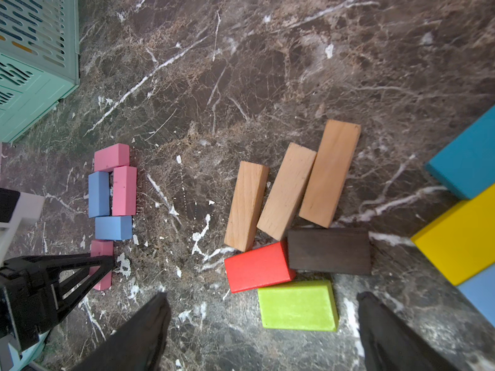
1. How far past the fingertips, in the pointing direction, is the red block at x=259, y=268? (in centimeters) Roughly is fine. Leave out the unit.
7
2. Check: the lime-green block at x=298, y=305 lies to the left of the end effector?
no
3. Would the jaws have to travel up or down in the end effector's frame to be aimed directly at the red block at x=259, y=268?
down
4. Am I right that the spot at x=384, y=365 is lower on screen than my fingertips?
yes
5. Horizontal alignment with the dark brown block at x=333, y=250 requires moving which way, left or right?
right
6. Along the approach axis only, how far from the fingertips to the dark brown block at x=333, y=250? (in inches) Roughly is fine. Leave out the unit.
2
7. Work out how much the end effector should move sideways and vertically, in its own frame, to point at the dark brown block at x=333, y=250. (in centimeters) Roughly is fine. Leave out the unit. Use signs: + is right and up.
[5, -2]
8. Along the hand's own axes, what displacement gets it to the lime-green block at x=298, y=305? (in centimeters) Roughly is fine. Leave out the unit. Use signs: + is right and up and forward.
[3, -6, 4]
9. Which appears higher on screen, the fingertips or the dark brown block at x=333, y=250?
the dark brown block at x=333, y=250
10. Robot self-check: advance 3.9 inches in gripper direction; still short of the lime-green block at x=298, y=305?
no
